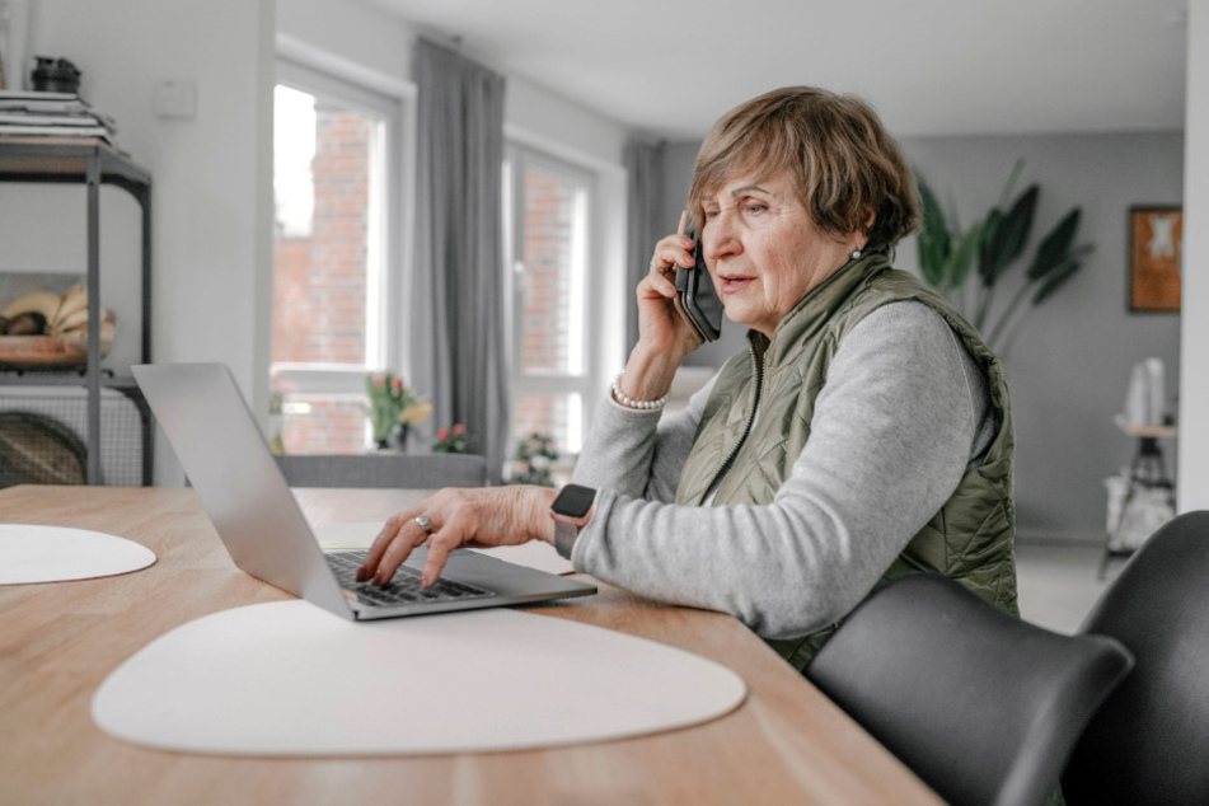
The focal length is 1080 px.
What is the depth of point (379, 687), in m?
0.66
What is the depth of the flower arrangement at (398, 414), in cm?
436.7
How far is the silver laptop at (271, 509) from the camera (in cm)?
92.0
